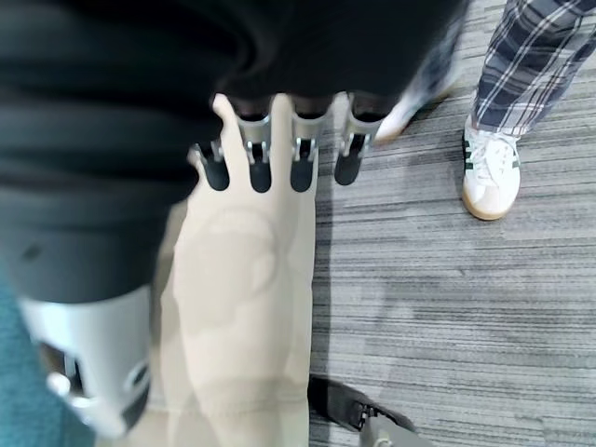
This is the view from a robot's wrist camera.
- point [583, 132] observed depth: 623 millimeters.
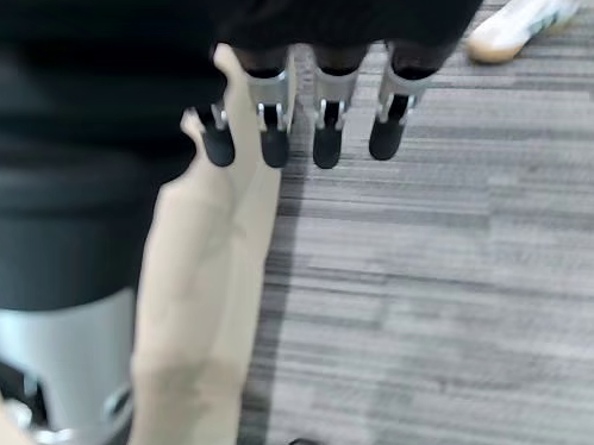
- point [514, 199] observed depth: 686 millimeters.
